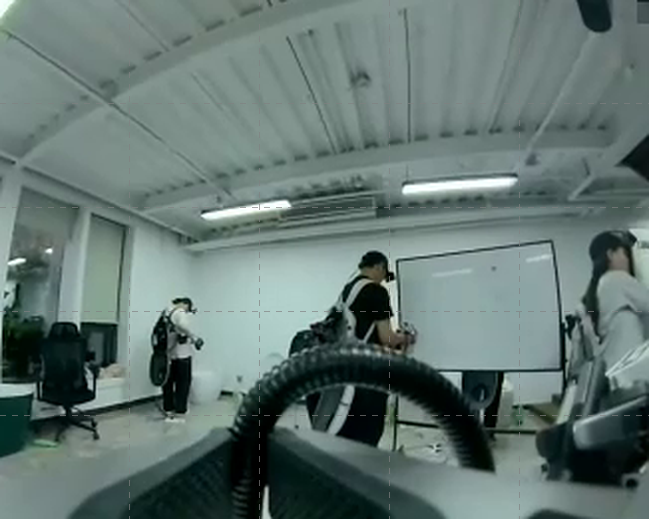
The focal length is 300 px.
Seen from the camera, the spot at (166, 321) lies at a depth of 3.14 metres.
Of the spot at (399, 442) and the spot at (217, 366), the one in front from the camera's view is the spot at (399, 442).
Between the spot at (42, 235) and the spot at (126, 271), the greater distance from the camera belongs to the spot at (126, 271).
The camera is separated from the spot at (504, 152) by 2.61 metres.
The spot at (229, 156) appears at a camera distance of 2.79 metres.
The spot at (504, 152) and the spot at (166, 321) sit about 3.93 metres from each other.
